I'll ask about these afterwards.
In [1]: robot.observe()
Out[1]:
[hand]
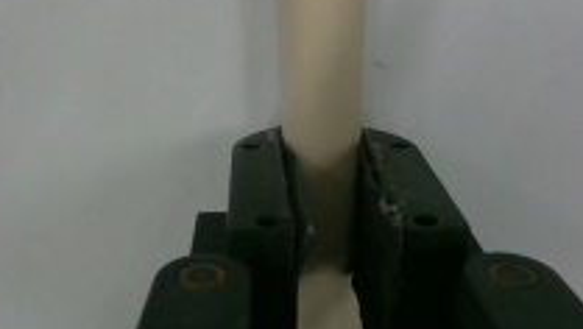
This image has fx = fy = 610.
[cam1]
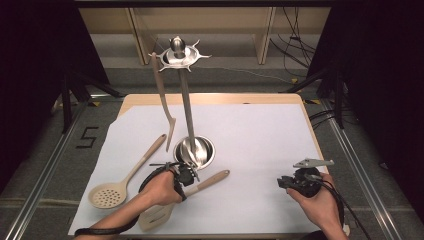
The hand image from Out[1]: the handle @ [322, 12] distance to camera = 3 inches
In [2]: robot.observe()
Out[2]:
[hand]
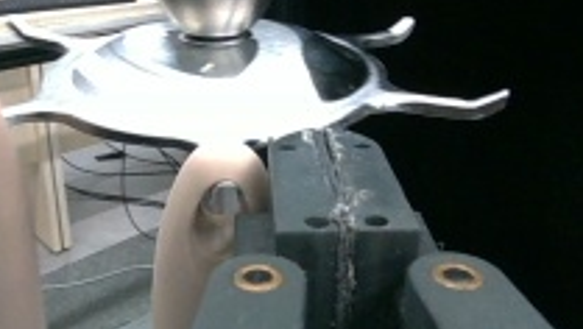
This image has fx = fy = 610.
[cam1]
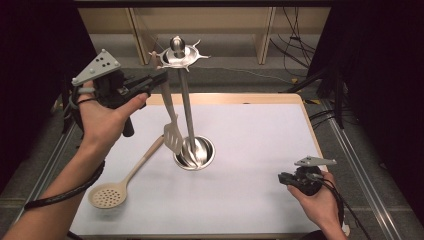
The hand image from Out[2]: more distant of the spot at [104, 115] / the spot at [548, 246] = The spot at [548, 246]
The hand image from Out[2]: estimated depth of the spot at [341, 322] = 3 inches
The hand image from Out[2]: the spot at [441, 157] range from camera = 52 inches
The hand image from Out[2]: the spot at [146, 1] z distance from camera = 67 inches
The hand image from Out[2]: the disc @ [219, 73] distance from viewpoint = 6 inches
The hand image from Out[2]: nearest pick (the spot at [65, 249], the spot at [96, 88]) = The spot at [96, 88]
